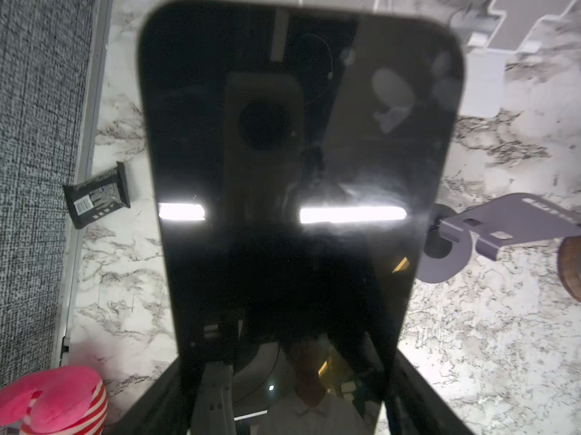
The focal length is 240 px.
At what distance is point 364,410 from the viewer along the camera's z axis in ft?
0.267

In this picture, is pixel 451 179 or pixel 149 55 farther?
pixel 451 179

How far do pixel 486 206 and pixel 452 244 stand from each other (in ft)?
0.359

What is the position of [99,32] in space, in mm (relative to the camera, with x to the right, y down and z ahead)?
(-240, -216, 300)

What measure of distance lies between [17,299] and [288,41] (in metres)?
0.441

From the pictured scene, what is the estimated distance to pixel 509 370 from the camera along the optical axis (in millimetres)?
284

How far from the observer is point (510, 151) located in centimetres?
29.2

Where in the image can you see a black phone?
[303, 151]

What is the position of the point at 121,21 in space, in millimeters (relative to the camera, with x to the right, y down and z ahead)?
(-212, -229, 300)

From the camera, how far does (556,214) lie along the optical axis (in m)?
0.162

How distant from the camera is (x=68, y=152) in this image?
11.86 inches

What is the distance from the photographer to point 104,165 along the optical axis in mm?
297

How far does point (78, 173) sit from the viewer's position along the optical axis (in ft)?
0.986

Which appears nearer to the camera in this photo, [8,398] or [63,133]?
[8,398]

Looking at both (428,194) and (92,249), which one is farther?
(92,249)

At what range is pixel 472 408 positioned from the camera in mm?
284

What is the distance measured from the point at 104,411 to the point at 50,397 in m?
0.054

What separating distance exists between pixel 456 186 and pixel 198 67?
321mm
